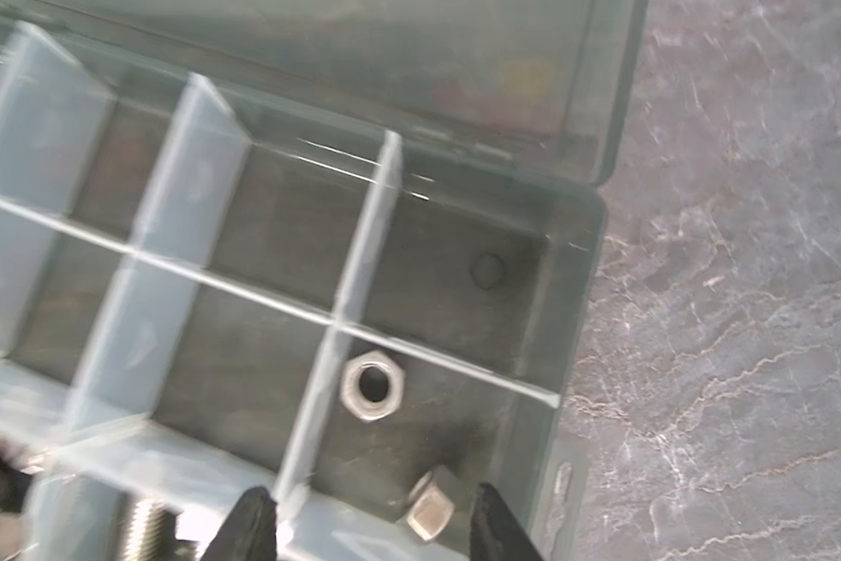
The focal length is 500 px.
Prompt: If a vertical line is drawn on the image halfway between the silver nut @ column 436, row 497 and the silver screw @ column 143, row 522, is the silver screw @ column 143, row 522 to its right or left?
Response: left

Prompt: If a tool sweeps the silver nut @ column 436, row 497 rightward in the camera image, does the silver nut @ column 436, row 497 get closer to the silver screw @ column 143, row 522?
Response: no

